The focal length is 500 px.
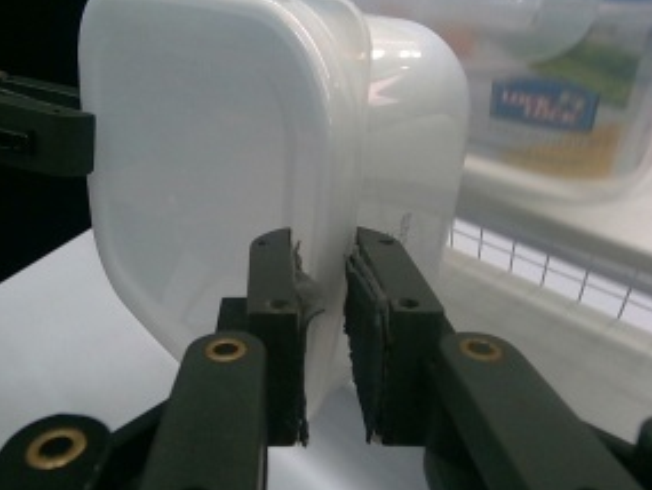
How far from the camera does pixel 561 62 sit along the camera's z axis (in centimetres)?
14.1

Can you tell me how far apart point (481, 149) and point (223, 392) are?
0.468 ft

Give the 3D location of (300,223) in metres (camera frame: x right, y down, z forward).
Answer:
(-0.006, -0.005, 0.109)

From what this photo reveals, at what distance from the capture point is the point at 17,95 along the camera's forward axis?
6.44 inches

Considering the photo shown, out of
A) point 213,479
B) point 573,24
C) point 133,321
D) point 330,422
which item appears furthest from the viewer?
point 133,321

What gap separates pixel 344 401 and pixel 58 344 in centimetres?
25.7

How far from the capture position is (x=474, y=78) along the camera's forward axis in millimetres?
161

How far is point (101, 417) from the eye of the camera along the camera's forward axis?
0.356m

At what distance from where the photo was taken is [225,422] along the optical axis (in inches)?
2.16

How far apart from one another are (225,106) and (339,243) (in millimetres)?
48

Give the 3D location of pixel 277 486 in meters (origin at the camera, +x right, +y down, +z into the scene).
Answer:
(-0.030, 0.150, 0.307)

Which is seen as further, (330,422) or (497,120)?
(330,422)

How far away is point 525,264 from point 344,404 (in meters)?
0.185

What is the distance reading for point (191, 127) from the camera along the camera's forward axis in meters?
0.142

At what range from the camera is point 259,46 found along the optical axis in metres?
0.100

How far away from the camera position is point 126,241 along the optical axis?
0.624ft

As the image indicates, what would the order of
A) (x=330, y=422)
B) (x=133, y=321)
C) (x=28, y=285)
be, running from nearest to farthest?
(x=330, y=422)
(x=133, y=321)
(x=28, y=285)

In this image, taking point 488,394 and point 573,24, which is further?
point 573,24

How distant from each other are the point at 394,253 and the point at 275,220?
35 mm

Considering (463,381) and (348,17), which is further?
(348,17)

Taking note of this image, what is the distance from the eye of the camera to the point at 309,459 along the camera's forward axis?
31.8 centimetres

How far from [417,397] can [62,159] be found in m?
0.149

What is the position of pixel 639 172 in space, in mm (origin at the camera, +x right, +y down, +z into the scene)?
(95, -22, 161)
